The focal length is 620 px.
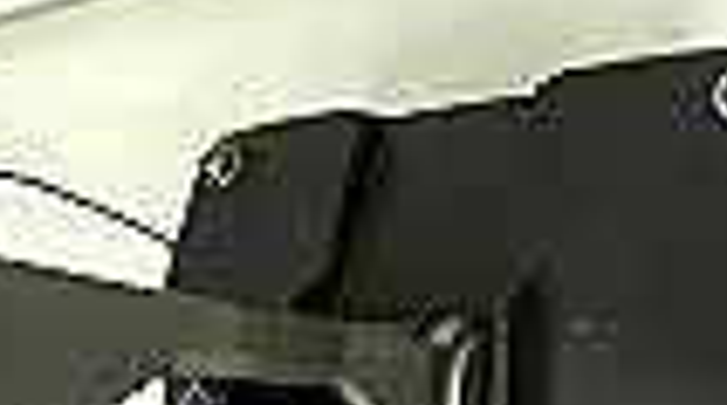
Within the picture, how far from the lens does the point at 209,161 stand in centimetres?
73.3

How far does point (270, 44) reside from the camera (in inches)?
45.88

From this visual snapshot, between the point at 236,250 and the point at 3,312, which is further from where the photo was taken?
the point at 236,250

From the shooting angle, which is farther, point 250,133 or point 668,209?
point 250,133

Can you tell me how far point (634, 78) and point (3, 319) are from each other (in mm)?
456

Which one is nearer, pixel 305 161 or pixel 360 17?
pixel 305 161

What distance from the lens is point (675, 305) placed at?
1.346 ft

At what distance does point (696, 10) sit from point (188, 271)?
693 millimetres

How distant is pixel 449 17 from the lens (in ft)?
3.149

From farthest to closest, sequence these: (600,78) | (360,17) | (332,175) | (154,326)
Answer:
(360,17)
(332,175)
(600,78)
(154,326)

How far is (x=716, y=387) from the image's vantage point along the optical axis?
14.97 inches

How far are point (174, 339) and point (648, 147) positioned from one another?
37.2 centimetres

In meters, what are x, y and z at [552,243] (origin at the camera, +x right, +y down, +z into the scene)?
(0.145, 0.032, 0.465)

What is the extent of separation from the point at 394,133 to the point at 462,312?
0.788 feet

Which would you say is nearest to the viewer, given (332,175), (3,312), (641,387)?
(3,312)

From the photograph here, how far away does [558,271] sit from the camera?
1.491 ft

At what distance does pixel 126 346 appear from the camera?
23.1 cm

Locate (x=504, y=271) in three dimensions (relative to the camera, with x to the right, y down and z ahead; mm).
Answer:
(118, 57, 506)

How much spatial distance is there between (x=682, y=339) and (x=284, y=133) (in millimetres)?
461

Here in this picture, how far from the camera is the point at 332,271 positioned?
596 mm

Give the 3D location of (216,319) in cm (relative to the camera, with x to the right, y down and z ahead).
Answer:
(-6.2, 5.0, 27.0)

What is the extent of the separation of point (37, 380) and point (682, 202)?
410 mm

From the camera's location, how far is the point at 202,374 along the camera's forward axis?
271 mm
